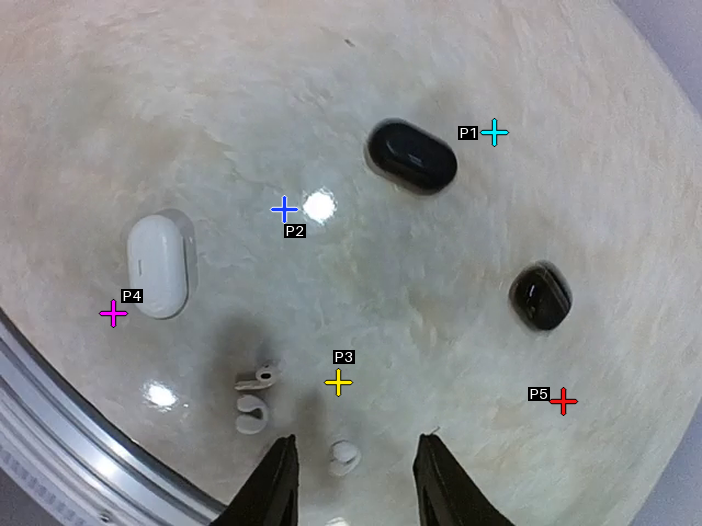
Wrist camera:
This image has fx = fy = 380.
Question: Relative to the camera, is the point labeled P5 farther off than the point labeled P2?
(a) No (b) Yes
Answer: b

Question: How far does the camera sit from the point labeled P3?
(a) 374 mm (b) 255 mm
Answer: b

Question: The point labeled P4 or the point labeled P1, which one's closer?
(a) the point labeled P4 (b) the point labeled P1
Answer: a

